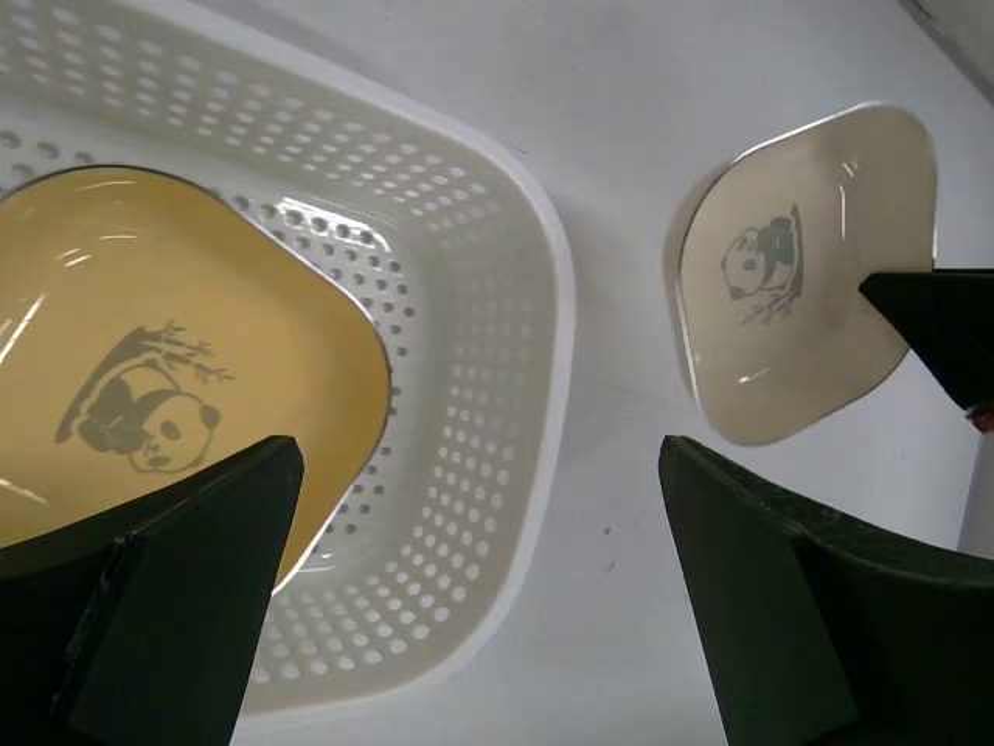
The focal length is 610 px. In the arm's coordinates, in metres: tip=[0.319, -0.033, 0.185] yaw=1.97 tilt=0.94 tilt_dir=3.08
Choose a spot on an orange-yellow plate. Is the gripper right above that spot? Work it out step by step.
Orange-yellow plate: pixel (140, 390)
Where the gripper would land: (345, 403)
Offset right in the image ≈ -0.071 m
Offset up in the image ≈ 0.007 m
Image right, in the arm's axes = (cos(yaw), sin(yaw)) = (cos(1.97), sin(1.97)) = (-0.389, 0.921)
Image up, in the arm's axes = (-sin(yaw), cos(yaw)) = (-0.921, -0.389)
Move = offset right · image right + offset up · image up = -0.071 · (-0.389, 0.921) + 0.007 · (-0.921, -0.389) = (0.021, -0.068) m
Target = tip + move = (0.319, -0.033) + (0.021, -0.068) = (0.340, -0.101) m
Length of the move = √(0.021² + (-0.068)²) = 0.071 m
Lined up (within 0.02 m)? 0.071 ≥ 0.02, so no
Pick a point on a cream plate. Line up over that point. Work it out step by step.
Cream plate: pixel (800, 280)
Where the gripper would land: (345, 403)
Offset right in the image ≈ 0.230 m
Offset up in the image ≈ 0.053 m
Image right, in the arm's axes = (cos(yaw), sin(yaw)) = (cos(1.97), sin(1.97)) = (-0.389, 0.921)
Image up, in the arm's axes = (-sin(yaw), cos(yaw)) = (-0.921, -0.389)
Move = offset right · image right + offset up · image up = 0.230 · (-0.389, 0.921) + 0.053 · (-0.921, -0.389) = (-0.138, 0.191) m
Target = tip + move = (0.319, -0.033) + (-0.138, 0.191) = (0.181, 0.158) m
Length of the move = √((-0.138)² + 0.191²) = 0.236 m
Lined up to begin with (within 0.02 m)? 0.236 ≥ 0.02, so no
